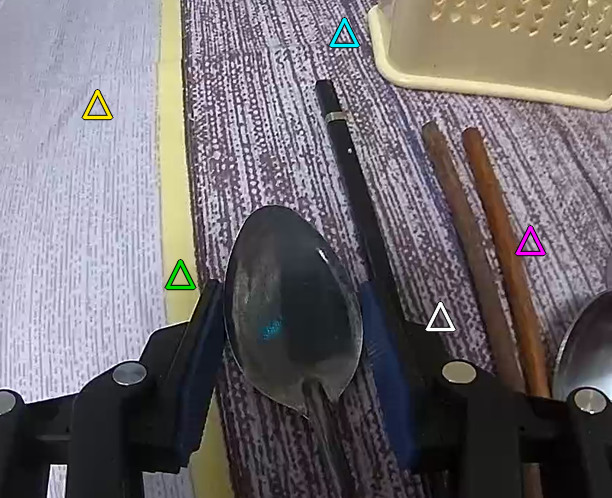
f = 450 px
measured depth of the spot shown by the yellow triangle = 16.5 centimeters.
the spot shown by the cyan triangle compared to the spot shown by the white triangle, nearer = The spot shown by the white triangle.
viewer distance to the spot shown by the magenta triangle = 14.9 centimeters.
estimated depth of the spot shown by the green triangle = 13.5 centimeters.
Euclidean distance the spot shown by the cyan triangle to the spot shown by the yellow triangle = 11.9 centimeters.
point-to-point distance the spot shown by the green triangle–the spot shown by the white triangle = 8.2 centimeters.
